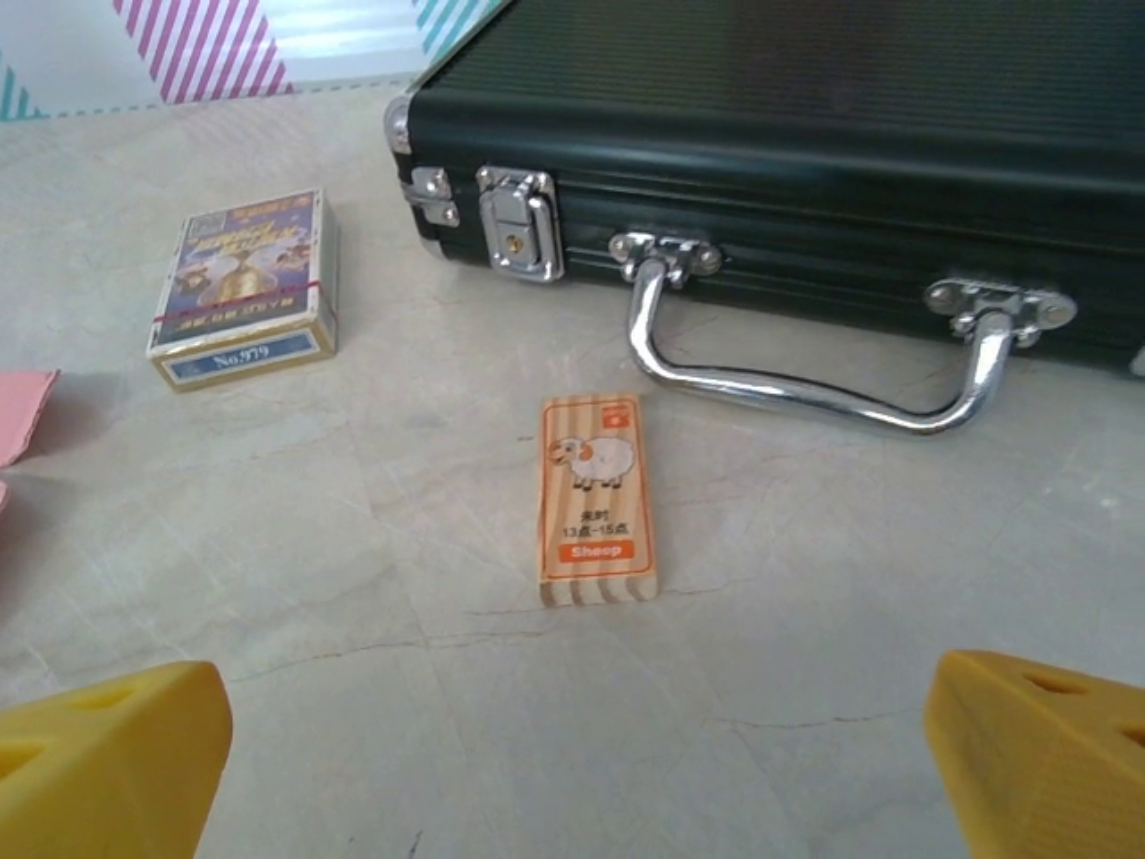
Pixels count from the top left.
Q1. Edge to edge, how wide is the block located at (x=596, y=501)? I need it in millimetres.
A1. 29 millimetres

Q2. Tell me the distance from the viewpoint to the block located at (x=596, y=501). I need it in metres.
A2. 0.182 metres

